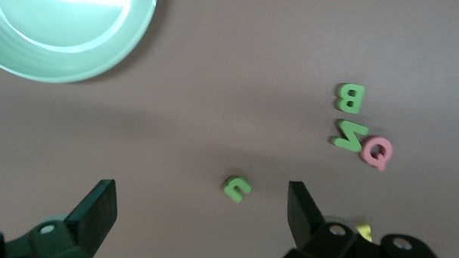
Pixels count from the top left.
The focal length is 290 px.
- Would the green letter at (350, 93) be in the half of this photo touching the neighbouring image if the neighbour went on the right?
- Yes.
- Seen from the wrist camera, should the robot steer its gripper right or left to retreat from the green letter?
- Left.
